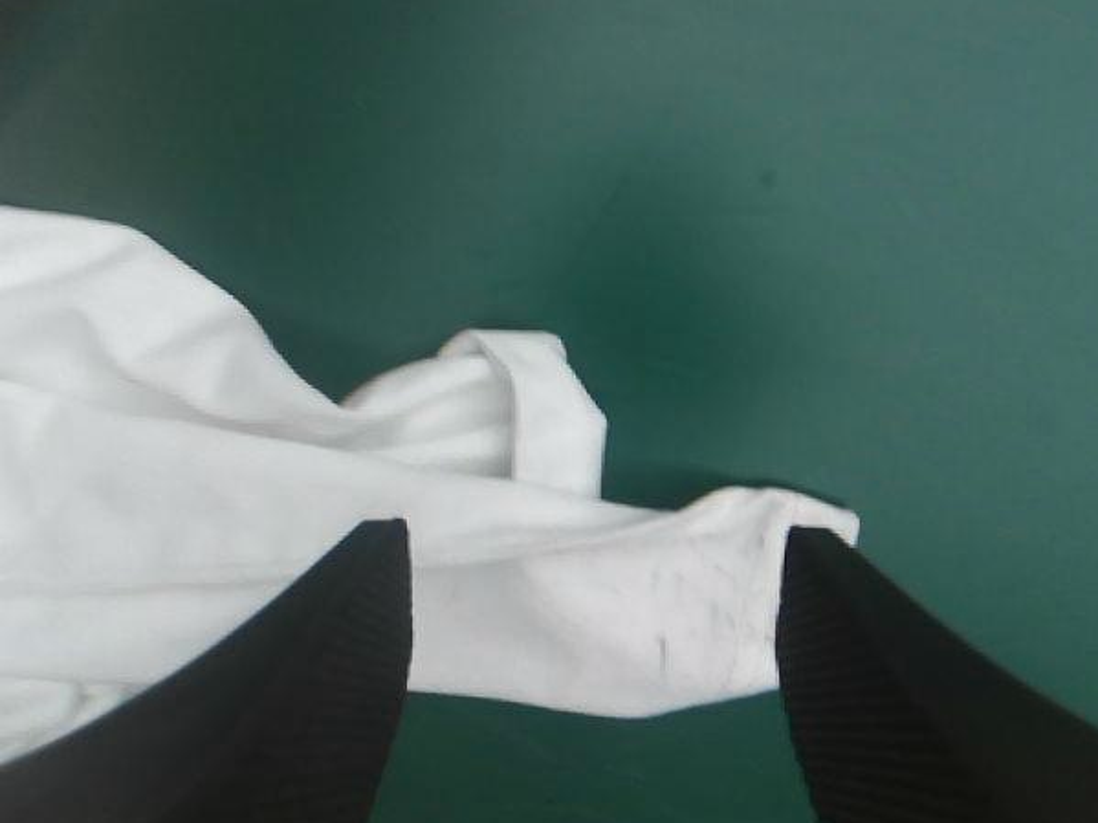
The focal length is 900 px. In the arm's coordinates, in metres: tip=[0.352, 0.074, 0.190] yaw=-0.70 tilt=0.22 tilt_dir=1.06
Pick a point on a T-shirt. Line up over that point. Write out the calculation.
T-shirt: pixel (186, 449)
Where the gripper would land: (606, 420)
Offset right in the picture ≈ -0.107 m
Offset up in the picture ≈ -0.012 m
Picture right, in the arm's axes = (cos(yaw), sin(yaw)) = (cos(-0.70), sin(-0.70)) = (0.765, -0.644)
Picture up, in the arm's axes = (-sin(yaw), cos(yaw)) = (0.644, 0.765)
Move = offset right × picture right + offset up × picture up = -0.107 × (0.765, -0.644) + (-0.012) × (0.644, 0.765) = (-0.090, 0.060) m
Target = tip + move = (0.352, 0.074) + (-0.090, 0.060) = (0.262, 0.134) m
Length of the move = √((-0.090)² + 0.060²) = 0.108 m
Already lined up (within 0.02 m)? 0.108 ≥ 0.02, so no
